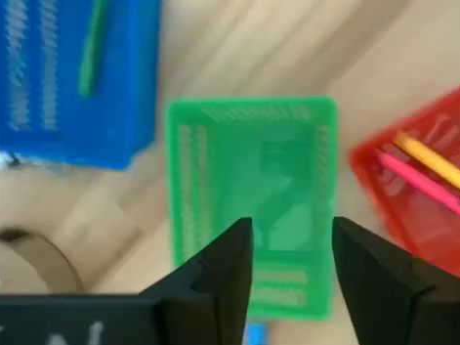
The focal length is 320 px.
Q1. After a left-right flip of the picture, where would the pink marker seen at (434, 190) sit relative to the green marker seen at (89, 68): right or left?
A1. Left

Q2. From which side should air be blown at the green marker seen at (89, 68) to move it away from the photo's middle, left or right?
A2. Right

